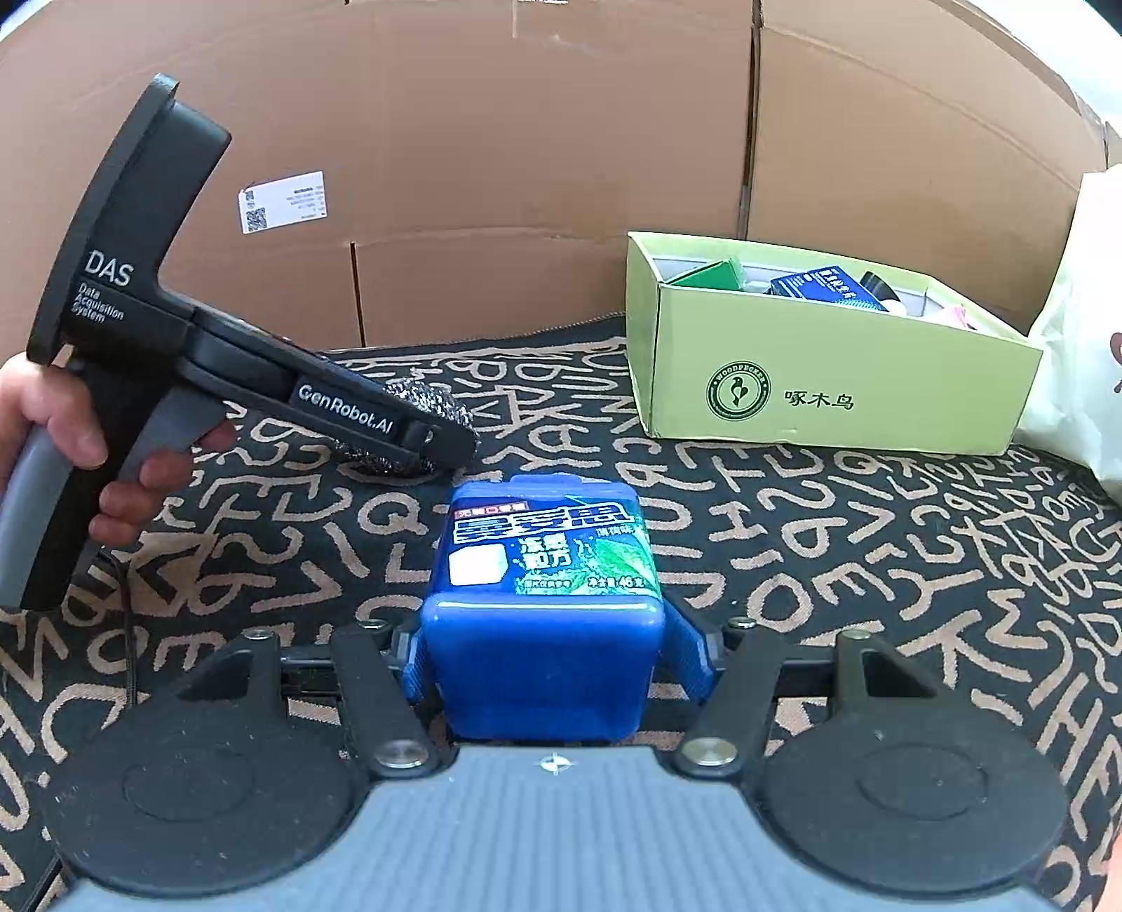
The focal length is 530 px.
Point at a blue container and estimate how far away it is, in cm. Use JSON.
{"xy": [543, 621], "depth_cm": 9.6}
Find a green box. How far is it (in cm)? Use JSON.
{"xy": [722, 365], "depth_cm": 24.1}
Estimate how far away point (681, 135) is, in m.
0.358
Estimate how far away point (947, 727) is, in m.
0.048
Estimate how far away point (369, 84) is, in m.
0.305
